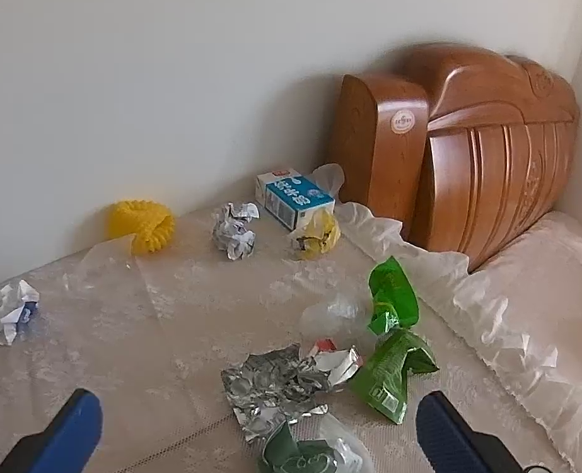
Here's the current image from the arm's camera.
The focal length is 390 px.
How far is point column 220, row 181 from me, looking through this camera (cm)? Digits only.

53.8

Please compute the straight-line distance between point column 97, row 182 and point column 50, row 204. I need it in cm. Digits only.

6.3

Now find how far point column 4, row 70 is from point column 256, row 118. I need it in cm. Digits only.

33.1

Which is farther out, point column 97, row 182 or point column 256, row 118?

point column 256, row 118

